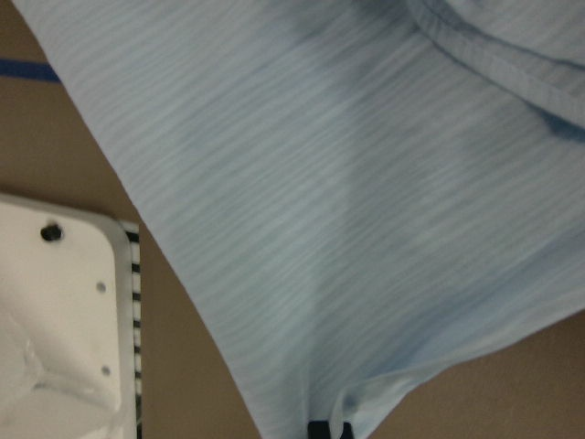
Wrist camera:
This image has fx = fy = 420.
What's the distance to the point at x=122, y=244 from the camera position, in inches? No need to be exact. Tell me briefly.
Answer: The range from the camera to the point at x=122, y=244 is 10 in.
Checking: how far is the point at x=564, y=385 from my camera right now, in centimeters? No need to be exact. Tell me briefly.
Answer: The distance between the lens and the point at x=564, y=385 is 20 cm.
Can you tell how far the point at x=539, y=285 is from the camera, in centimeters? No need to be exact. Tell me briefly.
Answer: The point at x=539, y=285 lies at roughly 18 cm from the camera.
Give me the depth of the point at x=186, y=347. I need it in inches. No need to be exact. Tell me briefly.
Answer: The depth of the point at x=186, y=347 is 10 in.
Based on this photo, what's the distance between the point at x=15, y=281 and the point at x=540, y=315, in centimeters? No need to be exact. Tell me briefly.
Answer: Measured point to point, the point at x=15, y=281 and the point at x=540, y=315 are 30 cm apart.
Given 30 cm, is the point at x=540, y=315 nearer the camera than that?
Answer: Yes.
